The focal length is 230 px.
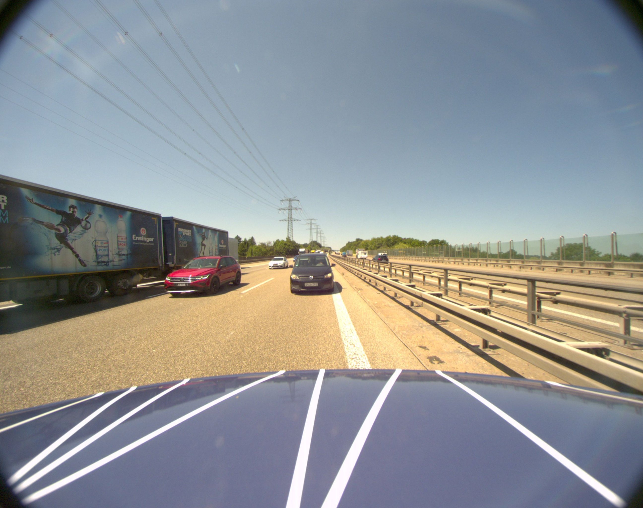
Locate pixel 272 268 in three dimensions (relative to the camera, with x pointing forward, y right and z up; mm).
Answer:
(25971, -5781, -1384)

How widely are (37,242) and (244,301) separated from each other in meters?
6.27

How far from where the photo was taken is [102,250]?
8.80 m

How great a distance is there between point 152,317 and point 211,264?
6082 mm

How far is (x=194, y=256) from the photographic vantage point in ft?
49.4

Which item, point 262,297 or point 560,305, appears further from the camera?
point 262,297

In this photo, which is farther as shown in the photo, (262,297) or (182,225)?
(182,225)

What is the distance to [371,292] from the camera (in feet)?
30.0

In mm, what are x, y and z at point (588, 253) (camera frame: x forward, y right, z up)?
(20547, 24170, 253)

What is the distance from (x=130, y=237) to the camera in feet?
33.2

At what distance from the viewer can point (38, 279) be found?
6804 millimetres

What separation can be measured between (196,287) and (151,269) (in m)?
4.49

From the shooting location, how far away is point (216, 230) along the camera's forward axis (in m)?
18.3

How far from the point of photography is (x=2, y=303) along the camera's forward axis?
6.04 m

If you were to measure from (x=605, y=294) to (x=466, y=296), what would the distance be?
758 centimetres

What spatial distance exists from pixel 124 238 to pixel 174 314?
5678 mm

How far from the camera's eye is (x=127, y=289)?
9957 millimetres

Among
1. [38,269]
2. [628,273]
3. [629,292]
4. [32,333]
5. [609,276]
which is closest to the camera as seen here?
[32,333]

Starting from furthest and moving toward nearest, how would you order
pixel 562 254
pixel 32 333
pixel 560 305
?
pixel 562 254, pixel 32 333, pixel 560 305

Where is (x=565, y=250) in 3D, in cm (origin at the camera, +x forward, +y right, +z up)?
(2260, 2428, 58)

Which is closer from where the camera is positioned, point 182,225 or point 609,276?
point 182,225

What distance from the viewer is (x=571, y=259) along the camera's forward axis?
2175cm

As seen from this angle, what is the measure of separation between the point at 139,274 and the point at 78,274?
105 inches
